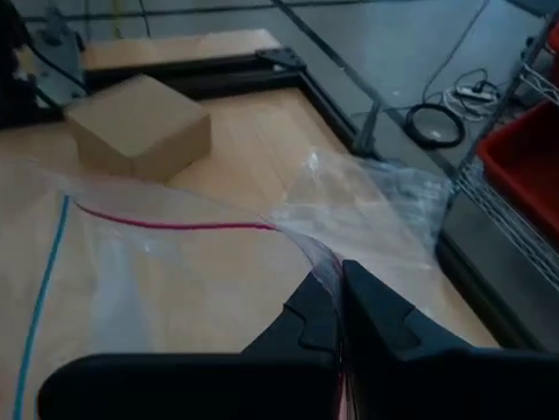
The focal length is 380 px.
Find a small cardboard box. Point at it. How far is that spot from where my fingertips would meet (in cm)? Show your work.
Where the fingertips would meet: at (335, 276), depth ≈ 10.9 cm
Small cardboard box: at (138, 126), depth ≈ 37.8 cm
Forward = object depth - fingertip depth = 37.8 - 10.9 = 26.9 cm
Right of the fingertips ≈ -17.2 cm
Down from the fingertips ≈ -10.3 cm
Distance = √(forward² + right² + down²) = √(26.9² + (-17.2)² + (-10.3)²) = 33.5 cm
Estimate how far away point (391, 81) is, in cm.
208.6
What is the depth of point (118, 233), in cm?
34.6
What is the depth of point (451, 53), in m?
2.401
